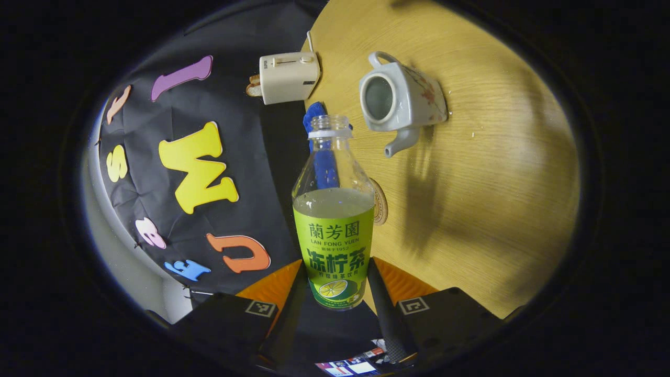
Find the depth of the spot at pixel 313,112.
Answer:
0.40 m.
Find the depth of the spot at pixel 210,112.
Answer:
0.40 m.
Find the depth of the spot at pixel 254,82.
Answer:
0.32 m.
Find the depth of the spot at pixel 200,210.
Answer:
0.53 m.
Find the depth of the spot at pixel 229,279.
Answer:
0.67 m.
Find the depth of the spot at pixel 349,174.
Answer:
0.10 m.
